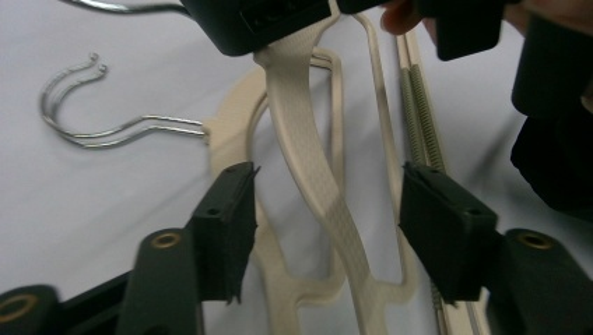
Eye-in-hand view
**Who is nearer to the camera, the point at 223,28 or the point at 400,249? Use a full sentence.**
Looking at the point at 223,28 and the point at 400,249, what sits nearer the lens is the point at 223,28.

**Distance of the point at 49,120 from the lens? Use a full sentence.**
In this image, the depth of the point at 49,120 is roughly 0.147 meters.

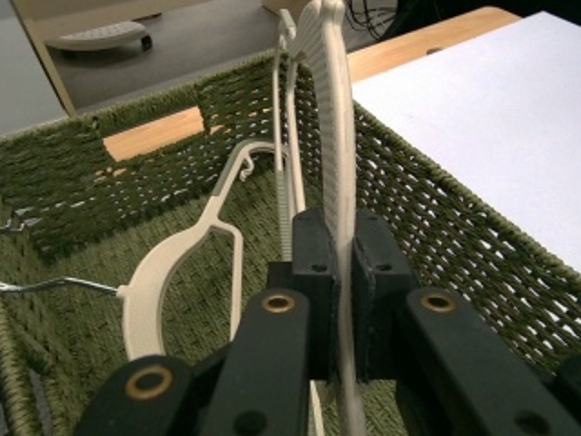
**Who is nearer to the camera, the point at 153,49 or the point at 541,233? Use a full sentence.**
Looking at the point at 153,49 and the point at 541,233, what sits nearer the lens is the point at 541,233.

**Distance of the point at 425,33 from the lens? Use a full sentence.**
In this image, the depth of the point at 425,33 is roughly 0.683 meters.

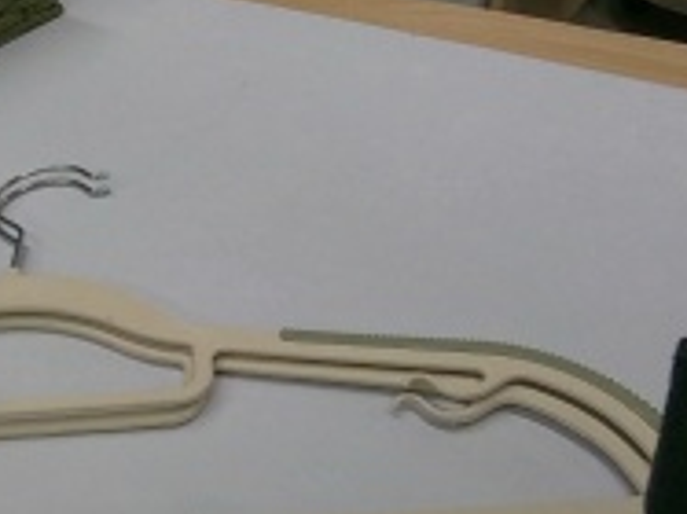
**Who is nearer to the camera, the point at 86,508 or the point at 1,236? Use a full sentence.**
Looking at the point at 86,508 and the point at 1,236, what sits nearer the lens is the point at 86,508.

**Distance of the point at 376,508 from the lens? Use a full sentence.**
In this image, the depth of the point at 376,508 is roughly 0.223 meters.

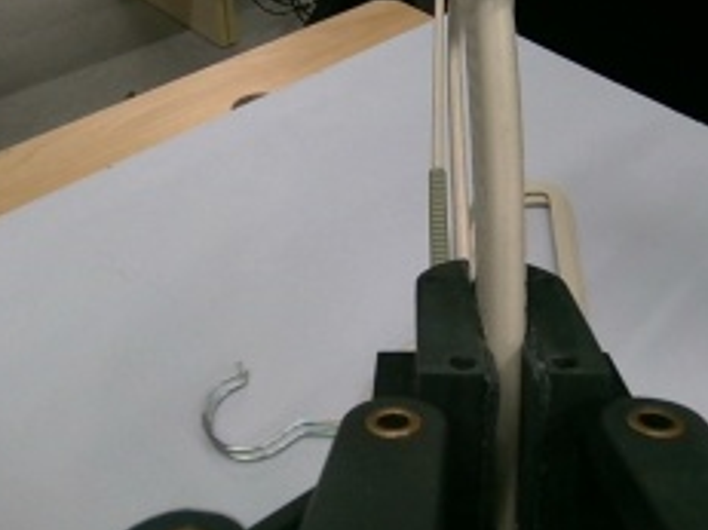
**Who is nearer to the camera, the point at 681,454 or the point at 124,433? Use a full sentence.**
Looking at the point at 681,454 and the point at 124,433, what sits nearer the lens is the point at 681,454.

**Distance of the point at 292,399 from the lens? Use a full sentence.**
In this image, the depth of the point at 292,399 is roughly 0.360 meters.

